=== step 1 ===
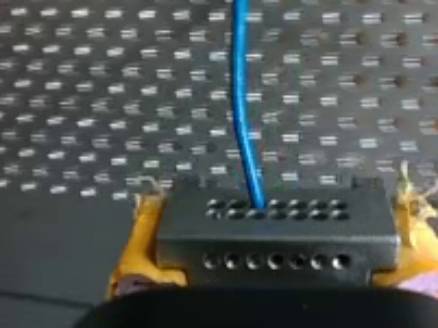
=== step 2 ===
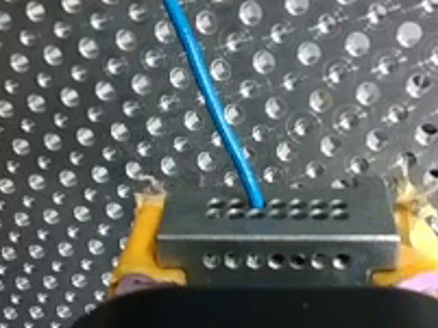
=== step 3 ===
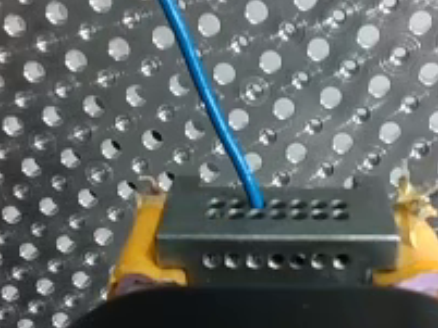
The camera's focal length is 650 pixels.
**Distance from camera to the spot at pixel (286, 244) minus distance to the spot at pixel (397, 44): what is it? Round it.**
-13 cm

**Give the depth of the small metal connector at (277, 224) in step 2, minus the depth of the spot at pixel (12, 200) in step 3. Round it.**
-20 cm

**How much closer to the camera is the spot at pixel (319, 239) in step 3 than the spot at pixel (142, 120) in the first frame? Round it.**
26 cm

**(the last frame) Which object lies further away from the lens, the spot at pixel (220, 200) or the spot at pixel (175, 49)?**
the spot at pixel (175, 49)

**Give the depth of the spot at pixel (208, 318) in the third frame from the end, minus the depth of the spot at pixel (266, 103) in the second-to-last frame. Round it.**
-19 cm

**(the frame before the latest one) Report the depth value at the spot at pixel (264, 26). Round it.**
26 cm

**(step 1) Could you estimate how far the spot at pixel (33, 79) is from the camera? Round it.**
39 cm

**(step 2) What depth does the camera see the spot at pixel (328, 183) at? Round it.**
28 cm

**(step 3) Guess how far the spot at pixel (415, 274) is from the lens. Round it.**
11 cm

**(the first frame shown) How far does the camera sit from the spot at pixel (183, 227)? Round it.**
12 cm

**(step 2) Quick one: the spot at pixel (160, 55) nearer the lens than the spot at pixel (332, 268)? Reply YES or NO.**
NO

